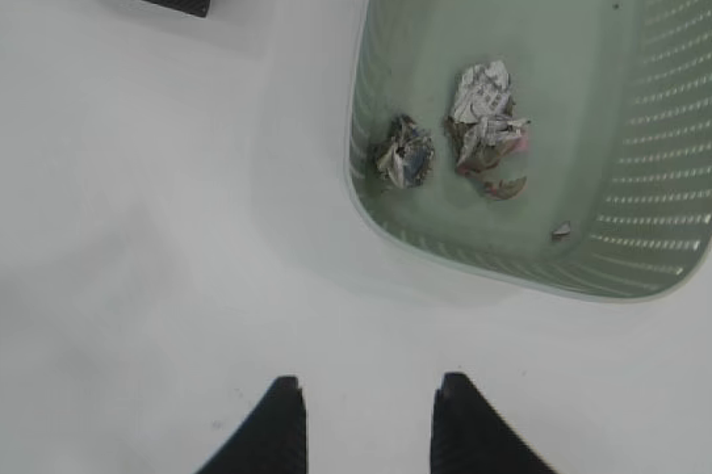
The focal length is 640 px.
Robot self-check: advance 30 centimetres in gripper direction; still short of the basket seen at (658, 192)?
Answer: No
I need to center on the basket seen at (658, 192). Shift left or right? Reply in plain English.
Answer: To bring the tool in line with the basket seen at (658, 192), nudge it right.
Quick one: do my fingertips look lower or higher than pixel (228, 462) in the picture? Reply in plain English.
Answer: The fingertips are higher in the picture.
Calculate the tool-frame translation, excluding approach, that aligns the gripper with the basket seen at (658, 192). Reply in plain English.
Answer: The sideways and vertical offset from the gripper's axis to the basket seen at (658, 192) is 13.7 centimetres right and 2.2 centimetres down.
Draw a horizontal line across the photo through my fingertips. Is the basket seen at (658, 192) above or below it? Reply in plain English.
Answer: The basket seen at (658, 192) appears above the fingertips in the photo.
